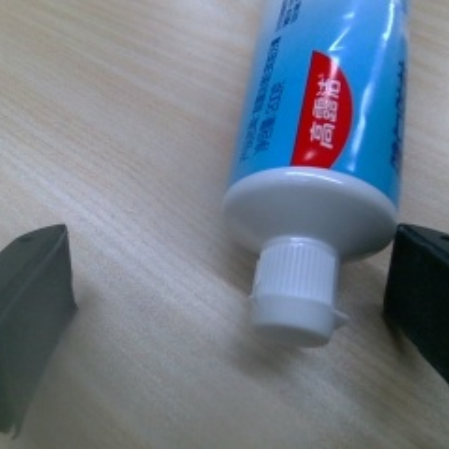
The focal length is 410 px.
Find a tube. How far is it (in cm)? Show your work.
Position in the image: (313, 195)
Edge pixels: (234, 164), (400, 176)
Size in pixels = √((400 - 234)² + (176 - 164)²) = 166 px
Actual size ≈ 3.4 cm
Distance from the camera = focal length · actual size / size in pixels = 410 · 3.4 / 166 = 8.4 cm
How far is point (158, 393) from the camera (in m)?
0.09
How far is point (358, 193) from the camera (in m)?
0.08
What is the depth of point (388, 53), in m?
0.10
